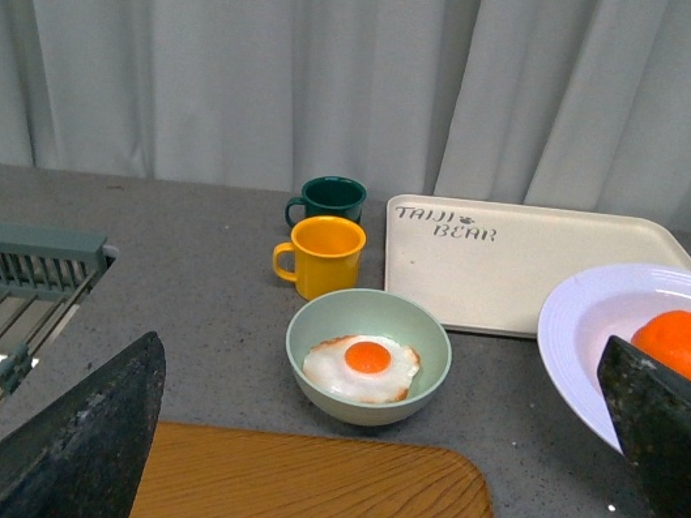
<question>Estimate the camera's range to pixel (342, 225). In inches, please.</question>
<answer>22.3 inches</answer>
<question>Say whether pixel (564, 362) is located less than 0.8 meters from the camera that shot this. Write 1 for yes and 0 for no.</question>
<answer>1</answer>
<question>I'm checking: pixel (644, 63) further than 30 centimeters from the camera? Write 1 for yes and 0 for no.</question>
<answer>1</answer>
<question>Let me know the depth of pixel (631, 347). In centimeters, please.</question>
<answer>9.5 centimeters</answer>
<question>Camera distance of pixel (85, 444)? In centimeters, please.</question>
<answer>7.1 centimeters</answer>
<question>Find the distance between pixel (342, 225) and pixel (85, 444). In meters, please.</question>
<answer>0.500 meters</answer>
